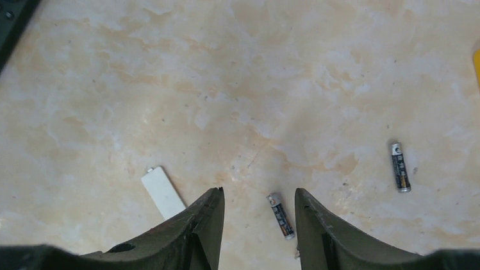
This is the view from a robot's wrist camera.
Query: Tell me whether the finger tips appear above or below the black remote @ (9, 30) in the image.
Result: below
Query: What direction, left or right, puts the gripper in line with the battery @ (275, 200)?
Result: right
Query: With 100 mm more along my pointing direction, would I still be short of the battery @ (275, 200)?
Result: no
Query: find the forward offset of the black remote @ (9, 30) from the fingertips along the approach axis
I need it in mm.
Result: about 170 mm
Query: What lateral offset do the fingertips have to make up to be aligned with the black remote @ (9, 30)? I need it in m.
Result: 0.229 m to the left
